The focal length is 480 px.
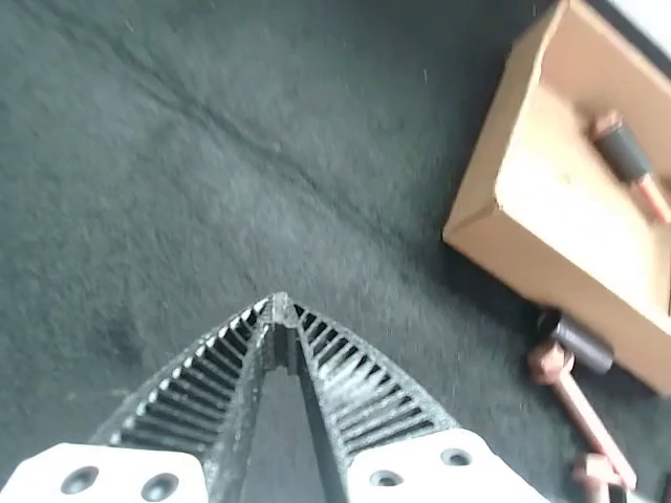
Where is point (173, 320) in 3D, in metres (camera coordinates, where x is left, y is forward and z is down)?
(0.049, 0.155, 0.025)

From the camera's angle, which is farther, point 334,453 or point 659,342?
point 659,342

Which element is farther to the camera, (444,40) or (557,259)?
(444,40)

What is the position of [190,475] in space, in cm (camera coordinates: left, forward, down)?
(2.0, 7.1, 3.4)

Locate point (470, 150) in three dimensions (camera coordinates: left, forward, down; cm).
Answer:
(-7.5, 24.6, -4.8)

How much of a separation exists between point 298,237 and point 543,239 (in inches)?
3.74

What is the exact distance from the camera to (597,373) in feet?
0.732

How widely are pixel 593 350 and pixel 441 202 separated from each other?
0.300 feet

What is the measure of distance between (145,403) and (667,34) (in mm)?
435

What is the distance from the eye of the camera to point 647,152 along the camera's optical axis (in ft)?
0.950

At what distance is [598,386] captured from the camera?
0.726 ft

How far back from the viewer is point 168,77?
7.46 inches

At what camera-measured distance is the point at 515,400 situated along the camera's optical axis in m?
0.198

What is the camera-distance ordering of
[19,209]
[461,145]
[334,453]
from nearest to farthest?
[334,453], [19,209], [461,145]

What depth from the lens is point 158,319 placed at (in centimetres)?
15.4

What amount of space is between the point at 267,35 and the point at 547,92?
168mm

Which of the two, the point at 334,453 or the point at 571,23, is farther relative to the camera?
the point at 571,23

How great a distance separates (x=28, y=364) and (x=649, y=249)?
0.297m

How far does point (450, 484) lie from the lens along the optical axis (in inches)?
2.75

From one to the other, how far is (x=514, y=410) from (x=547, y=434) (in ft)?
0.063

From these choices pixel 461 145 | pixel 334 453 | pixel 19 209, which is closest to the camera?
pixel 334 453

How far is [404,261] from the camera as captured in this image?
0.653 feet

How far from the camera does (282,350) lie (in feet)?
0.373
